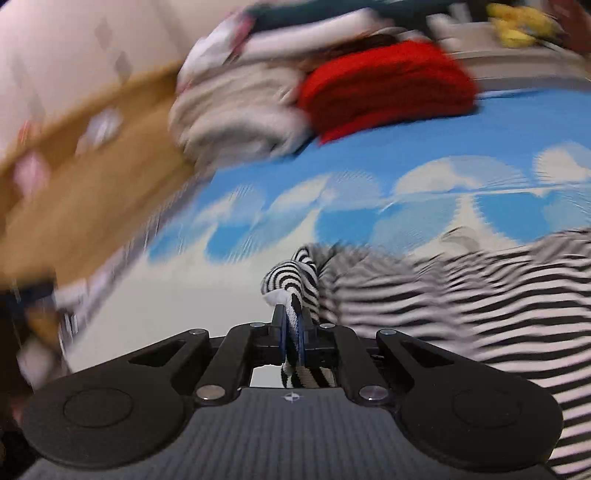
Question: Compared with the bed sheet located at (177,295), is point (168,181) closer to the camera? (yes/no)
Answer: No

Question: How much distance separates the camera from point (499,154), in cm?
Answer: 46.8

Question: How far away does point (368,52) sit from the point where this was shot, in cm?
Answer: 70.7

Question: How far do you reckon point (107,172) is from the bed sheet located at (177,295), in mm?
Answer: 707

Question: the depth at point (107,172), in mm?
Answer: 889

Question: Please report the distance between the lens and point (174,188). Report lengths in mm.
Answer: 1179

